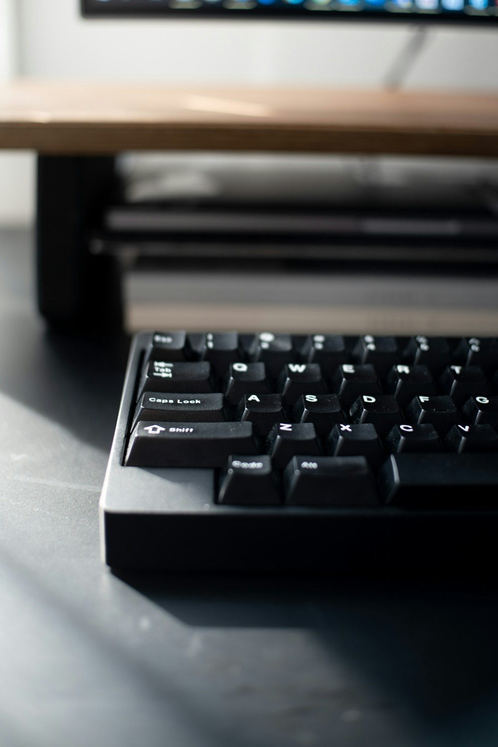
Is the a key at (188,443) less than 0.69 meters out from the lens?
Yes
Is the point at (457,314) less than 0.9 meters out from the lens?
Yes
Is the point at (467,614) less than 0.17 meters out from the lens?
No
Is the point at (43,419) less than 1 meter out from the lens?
Yes
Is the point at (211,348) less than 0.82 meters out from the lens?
Yes
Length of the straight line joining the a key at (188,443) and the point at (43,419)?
~98 millimeters
